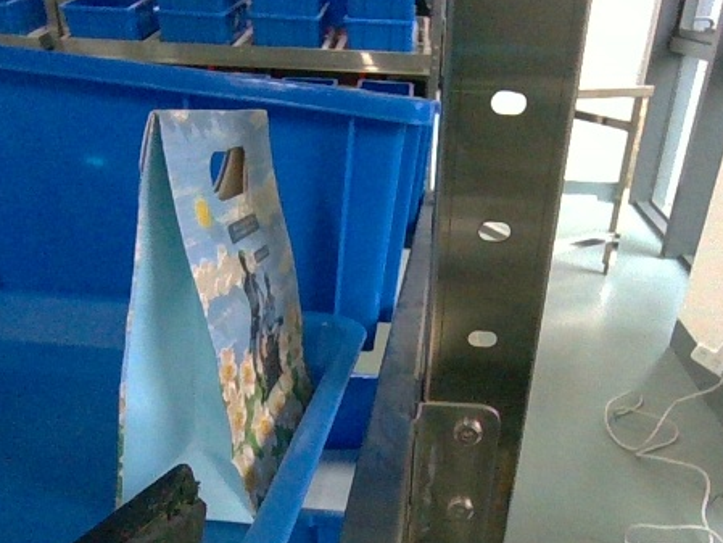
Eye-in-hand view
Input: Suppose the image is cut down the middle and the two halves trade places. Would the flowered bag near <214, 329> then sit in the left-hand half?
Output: no
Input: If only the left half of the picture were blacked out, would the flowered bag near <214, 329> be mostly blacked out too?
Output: yes
